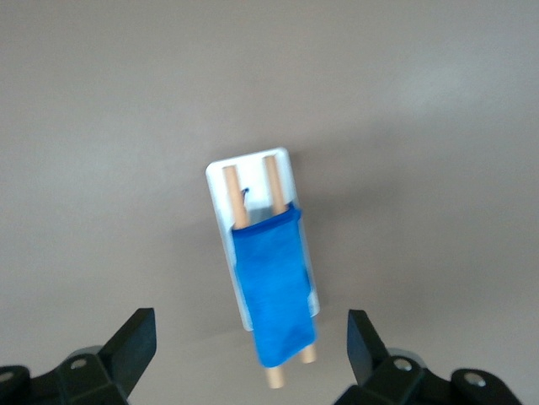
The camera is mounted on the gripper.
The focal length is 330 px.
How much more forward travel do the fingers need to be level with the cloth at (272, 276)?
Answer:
Roughly 15.3 cm.
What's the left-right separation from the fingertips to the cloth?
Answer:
Close to 1.0 cm right.
